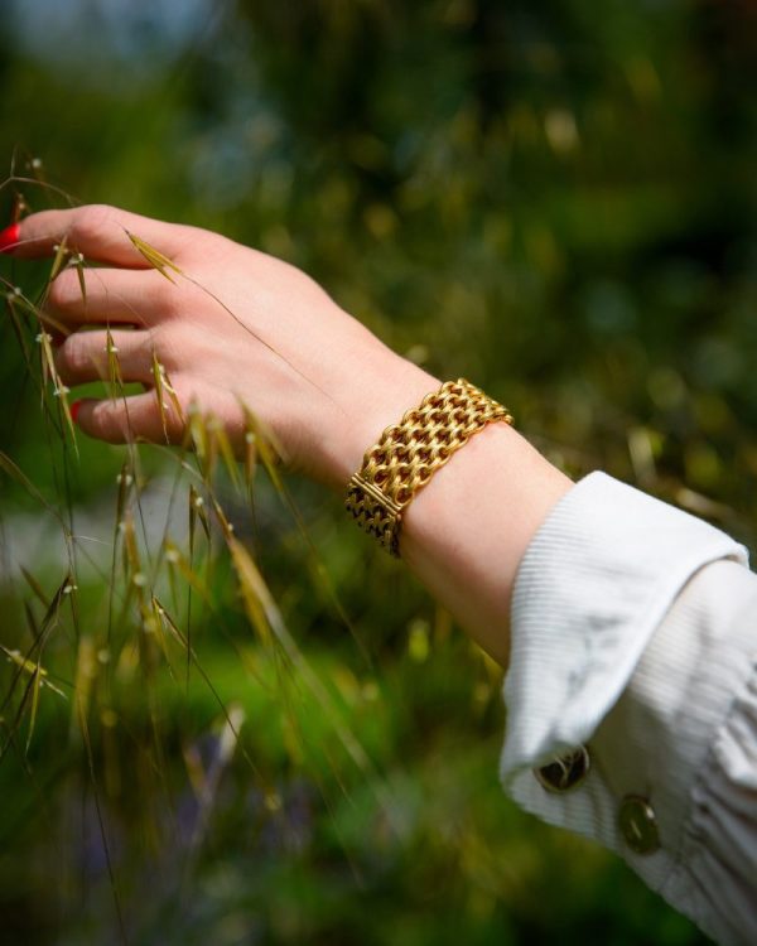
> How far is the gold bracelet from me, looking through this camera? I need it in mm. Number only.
565
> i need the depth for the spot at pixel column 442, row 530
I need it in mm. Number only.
561
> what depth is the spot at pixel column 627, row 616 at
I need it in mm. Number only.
526
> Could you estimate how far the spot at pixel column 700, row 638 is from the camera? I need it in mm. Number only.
524
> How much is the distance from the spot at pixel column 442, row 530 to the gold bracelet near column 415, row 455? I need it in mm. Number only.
30
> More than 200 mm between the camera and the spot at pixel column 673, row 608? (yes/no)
yes
